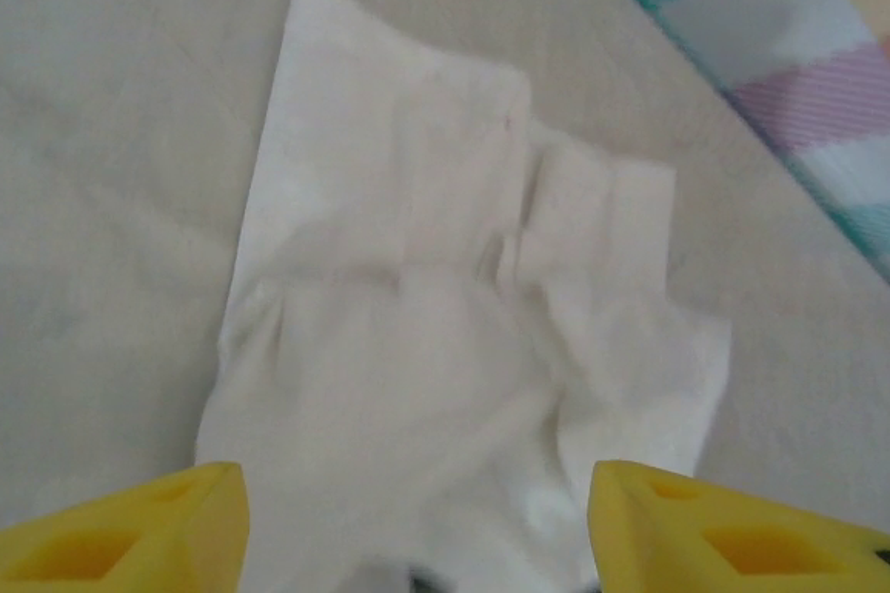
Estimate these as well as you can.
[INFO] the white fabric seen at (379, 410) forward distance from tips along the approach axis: 0.105 m.
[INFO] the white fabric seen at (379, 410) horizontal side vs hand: Left.
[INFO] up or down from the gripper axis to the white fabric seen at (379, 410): Down.
